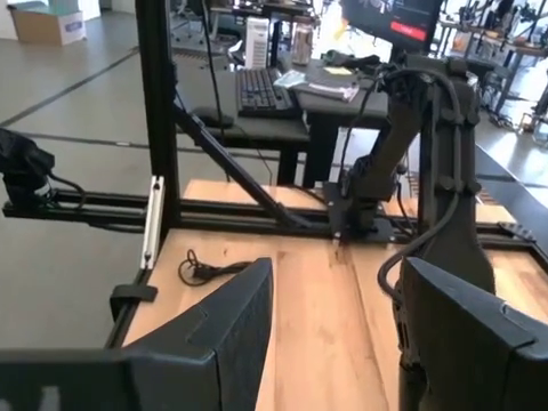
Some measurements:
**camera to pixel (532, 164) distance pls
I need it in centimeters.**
337.9 cm.

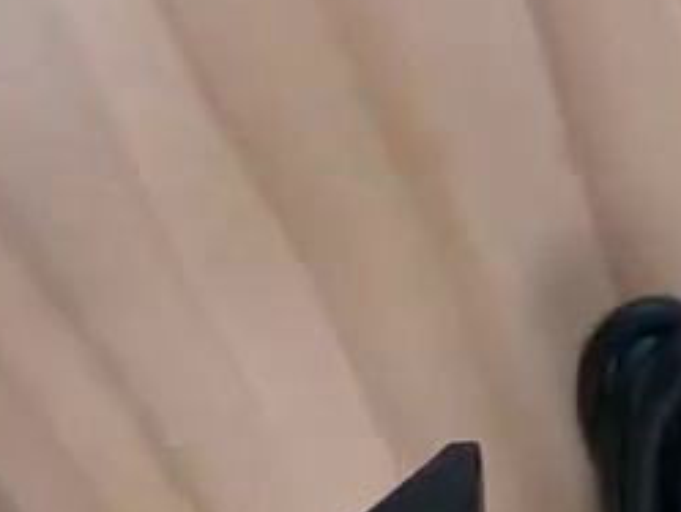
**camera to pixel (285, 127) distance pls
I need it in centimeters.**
15.6 cm.

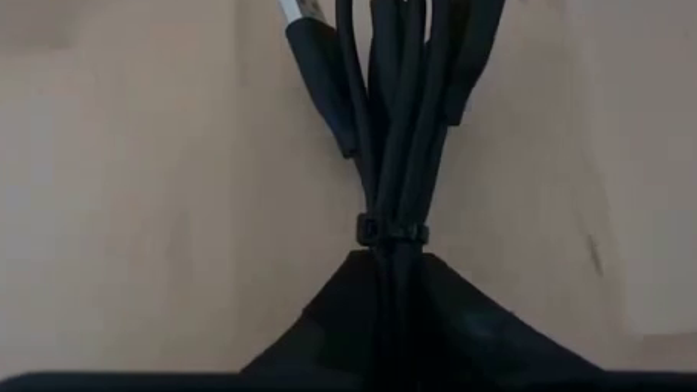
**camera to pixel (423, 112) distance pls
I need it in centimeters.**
10.4 cm.

